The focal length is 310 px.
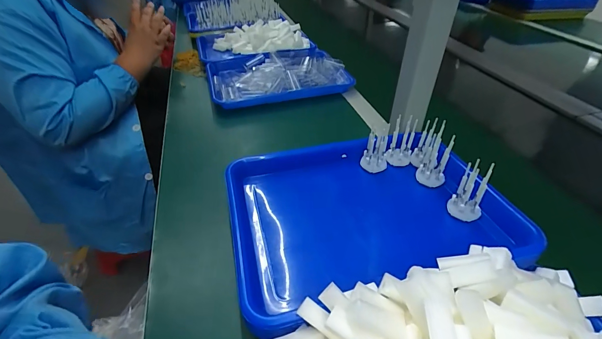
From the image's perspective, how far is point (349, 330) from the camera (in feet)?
0.789

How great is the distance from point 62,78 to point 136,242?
0.545m

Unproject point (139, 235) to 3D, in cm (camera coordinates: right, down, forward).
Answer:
(-51.8, 21.1, 99.8)

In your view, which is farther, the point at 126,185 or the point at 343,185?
the point at 126,185

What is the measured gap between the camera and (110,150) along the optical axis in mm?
848

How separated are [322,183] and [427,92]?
0.218 m

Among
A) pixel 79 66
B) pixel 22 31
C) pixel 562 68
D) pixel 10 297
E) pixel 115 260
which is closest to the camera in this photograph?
pixel 10 297

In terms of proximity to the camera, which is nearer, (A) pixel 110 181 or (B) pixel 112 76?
(B) pixel 112 76

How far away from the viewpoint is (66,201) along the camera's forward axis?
91.1cm

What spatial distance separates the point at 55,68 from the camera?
2.282 ft

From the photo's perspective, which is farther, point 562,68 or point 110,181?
point 562,68

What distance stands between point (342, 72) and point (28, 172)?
933mm

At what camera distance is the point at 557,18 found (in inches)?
53.00

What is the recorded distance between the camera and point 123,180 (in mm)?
890

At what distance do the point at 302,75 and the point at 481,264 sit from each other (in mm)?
619

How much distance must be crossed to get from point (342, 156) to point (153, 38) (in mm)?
694

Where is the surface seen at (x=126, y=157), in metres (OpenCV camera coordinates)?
(-0.487, -0.032, 0.867)

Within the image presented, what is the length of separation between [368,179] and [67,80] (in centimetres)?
71.9

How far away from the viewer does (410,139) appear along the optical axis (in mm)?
469

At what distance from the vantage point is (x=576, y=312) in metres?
0.253

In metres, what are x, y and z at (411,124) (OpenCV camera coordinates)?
(0.162, -0.066, 0.456)

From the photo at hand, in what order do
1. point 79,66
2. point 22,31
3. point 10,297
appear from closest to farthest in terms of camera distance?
point 10,297, point 22,31, point 79,66

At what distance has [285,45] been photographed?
0.914 m
